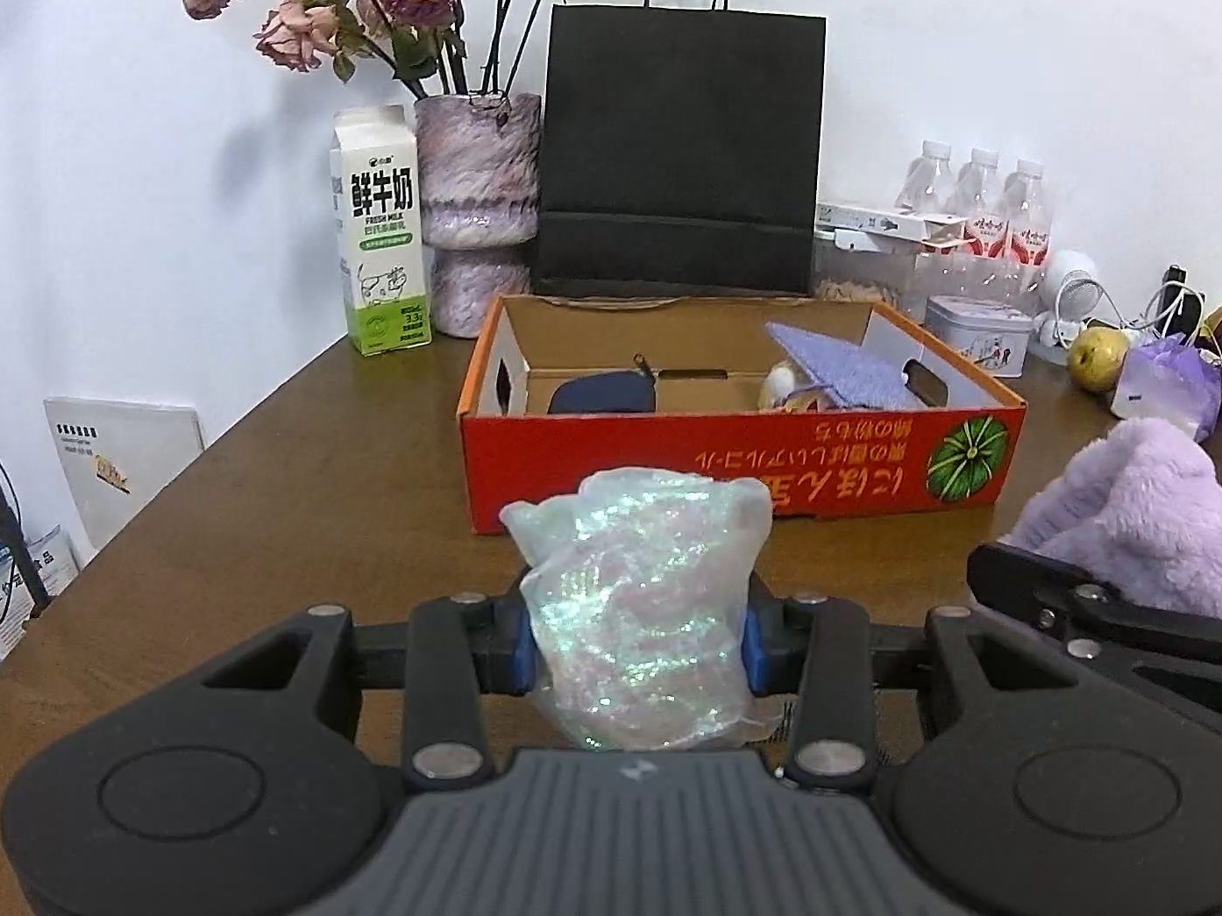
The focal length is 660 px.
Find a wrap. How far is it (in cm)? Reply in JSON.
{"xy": [641, 597], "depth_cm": 10.9}
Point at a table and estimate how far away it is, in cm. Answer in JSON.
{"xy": [294, 527], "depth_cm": 33.7}
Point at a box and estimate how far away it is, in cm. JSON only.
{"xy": [733, 452], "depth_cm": 33.4}
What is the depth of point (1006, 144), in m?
0.627
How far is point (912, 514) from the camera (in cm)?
37.1
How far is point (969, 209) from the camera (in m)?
0.632
